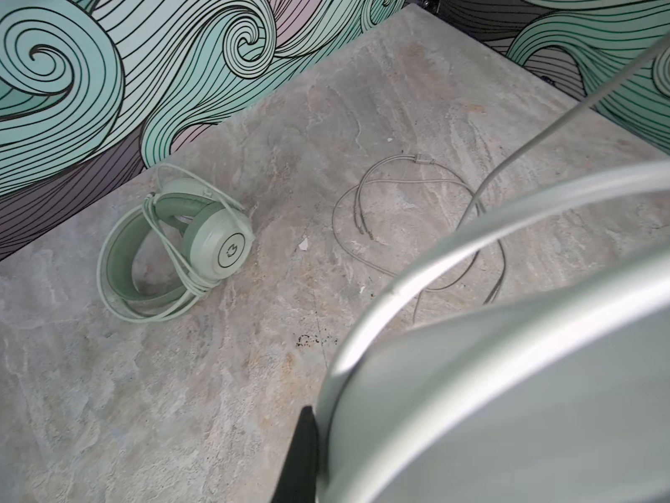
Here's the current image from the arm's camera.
Input: Pick the farther one: point <478, 239> or point <146, 20>. Use a full sentence.
Output: In this photo, of point <478, 239> and point <146, 20>, the more distant one is point <146, 20>.
Input: Distance of point <206, 225> from camera < 80cm?
Output: Yep.
Input: I'd like the distance from the camera to point <163, 86>. Give it in cm. Use a full sentence.
Output: Point <163, 86> has a depth from the camera of 47.5cm.
Input: Point <53, 377> is how far from the camera? Give it in cm. Use a full sentence.
Output: The camera sees point <53, 377> at a depth of 37.6cm.
